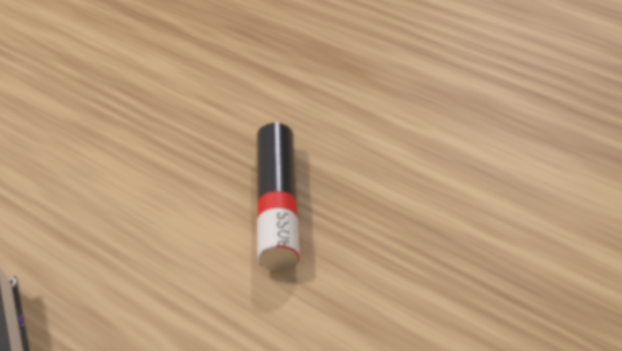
### Where along the depth axis is the battery at pixel (276, 198), counting from the camera? Answer in m. Leave out the unit.
0.231

### Pixel (621, 276) is how far from the camera? Answer in m. Leave out the unit.
0.214

### Quick one: pixel (117, 297) nearer the lens than pixel (58, 42)?
Yes

### 0.7 m — is pixel (365, 42) closer than that to the camera?
Yes

